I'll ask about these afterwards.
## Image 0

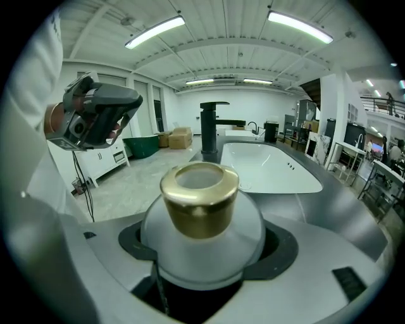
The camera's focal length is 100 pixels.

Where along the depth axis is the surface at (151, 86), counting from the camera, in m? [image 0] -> 2.80 metres
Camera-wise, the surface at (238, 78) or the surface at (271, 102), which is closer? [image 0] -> the surface at (238, 78)
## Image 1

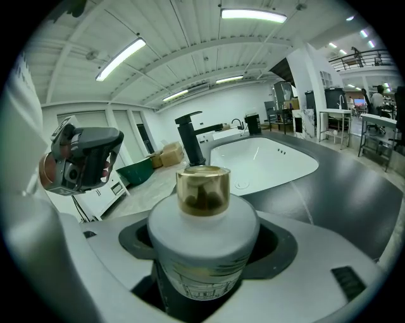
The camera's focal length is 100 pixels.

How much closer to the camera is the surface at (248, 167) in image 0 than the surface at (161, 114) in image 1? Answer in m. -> 4.52 metres
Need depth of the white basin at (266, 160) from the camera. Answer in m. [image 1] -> 0.35 metres
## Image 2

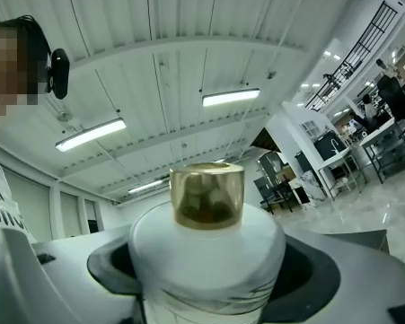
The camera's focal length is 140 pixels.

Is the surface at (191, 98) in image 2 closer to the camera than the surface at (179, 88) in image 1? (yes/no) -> yes
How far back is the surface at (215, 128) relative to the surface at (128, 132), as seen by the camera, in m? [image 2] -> 0.75 metres
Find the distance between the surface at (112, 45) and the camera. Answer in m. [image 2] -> 1.05 metres
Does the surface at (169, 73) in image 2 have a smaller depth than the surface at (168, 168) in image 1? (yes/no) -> yes
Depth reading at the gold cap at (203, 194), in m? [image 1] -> 0.07 metres
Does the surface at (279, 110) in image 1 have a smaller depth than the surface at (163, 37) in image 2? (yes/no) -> no
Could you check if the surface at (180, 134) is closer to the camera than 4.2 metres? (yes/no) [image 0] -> yes
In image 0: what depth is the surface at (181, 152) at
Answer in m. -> 3.03 metres
